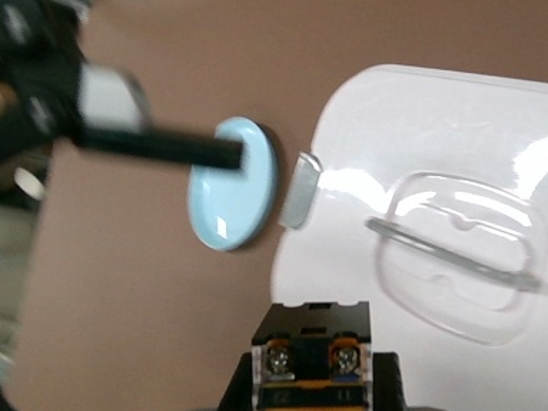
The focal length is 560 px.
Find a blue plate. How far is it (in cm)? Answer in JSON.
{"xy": [229, 201], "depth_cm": 73.5}
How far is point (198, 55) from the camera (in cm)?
90.1
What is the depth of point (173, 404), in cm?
75.4
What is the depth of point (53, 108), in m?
0.211
